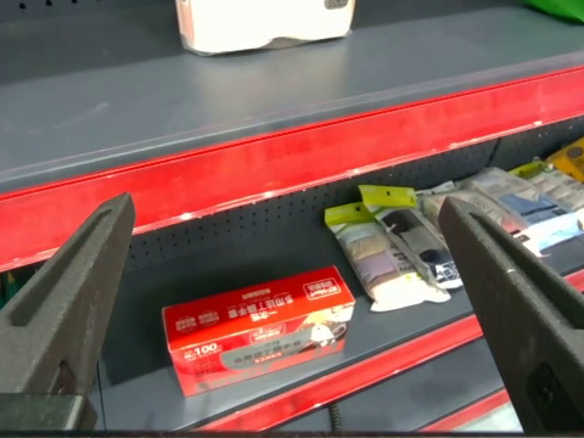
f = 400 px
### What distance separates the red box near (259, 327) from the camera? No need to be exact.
Looks like 49 cm.

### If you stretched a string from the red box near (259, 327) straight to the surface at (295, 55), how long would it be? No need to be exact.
Approximately 32 cm.

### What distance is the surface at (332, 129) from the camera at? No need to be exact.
About 27 cm from the camera.

